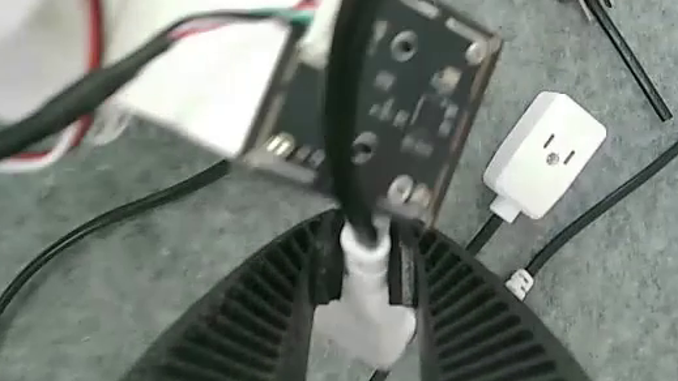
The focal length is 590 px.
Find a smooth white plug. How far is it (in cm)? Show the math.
Position in the image: (555, 138)
Endpoints: (499, 214), (579, 106)
Apparent span = √((579 - 499)² + (214 - 106)²) = 134 px
Real span ≈ 5.7 cm
Depth = focal length · real span / apparent span = 590 · 5.7 / 134 = 25.1 cm
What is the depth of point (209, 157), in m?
0.23
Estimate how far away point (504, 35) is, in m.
0.27
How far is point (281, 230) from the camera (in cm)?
23.9
